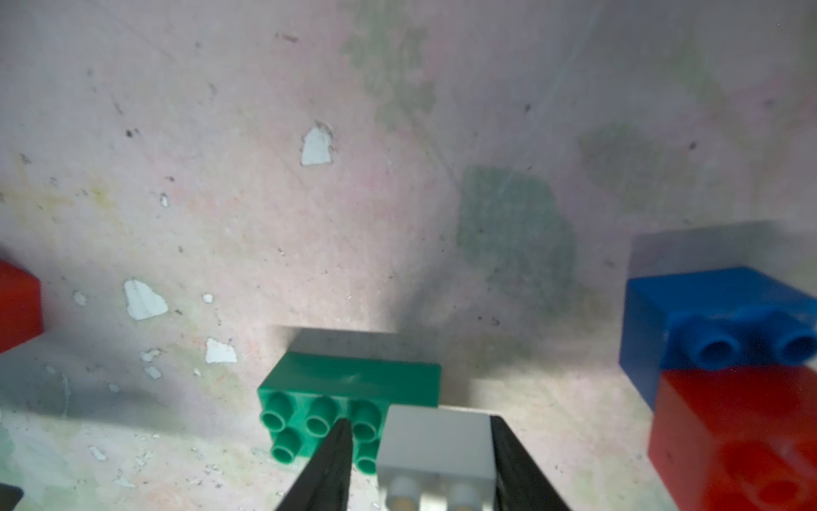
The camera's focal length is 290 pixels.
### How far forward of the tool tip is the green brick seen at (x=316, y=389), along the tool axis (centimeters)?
1.1 cm

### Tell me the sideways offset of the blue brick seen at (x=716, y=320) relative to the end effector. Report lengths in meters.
right 0.073 m

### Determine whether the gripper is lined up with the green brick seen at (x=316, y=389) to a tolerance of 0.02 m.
no

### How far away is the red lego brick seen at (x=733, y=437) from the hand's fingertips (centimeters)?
7.8 cm

